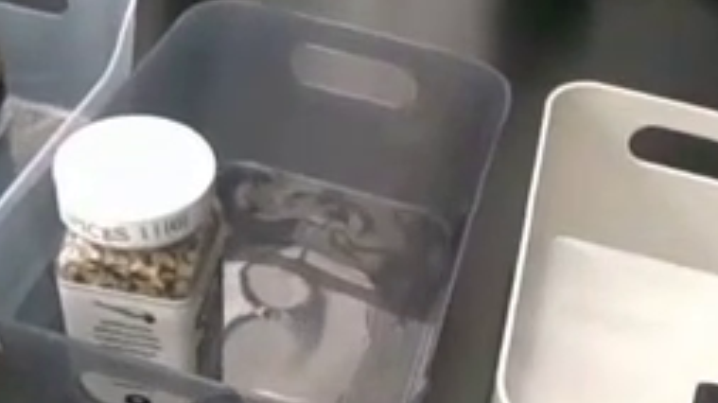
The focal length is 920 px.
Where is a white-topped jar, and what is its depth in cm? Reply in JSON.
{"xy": [131, 166], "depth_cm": 26.8}
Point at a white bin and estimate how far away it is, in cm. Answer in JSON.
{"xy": [688, 282], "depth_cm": 44.0}
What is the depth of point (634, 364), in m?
0.40
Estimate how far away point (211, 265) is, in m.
0.29
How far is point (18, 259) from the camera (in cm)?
29.5
